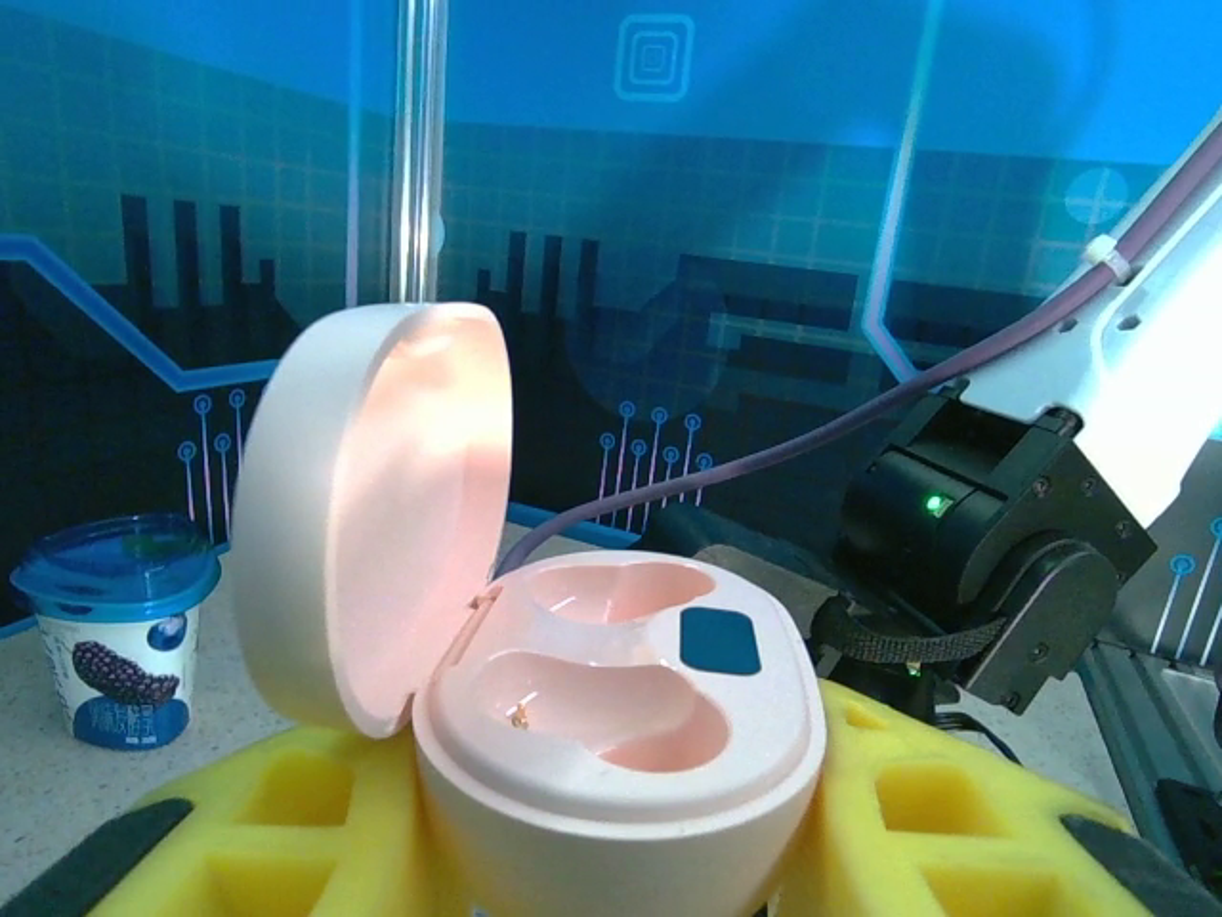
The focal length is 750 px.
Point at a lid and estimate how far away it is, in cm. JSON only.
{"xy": [382, 516], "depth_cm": 7.7}
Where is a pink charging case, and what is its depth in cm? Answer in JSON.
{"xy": [621, 736], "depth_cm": 7.0}
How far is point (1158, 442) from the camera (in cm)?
22.4
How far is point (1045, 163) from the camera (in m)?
0.607
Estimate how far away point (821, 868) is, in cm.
6.0
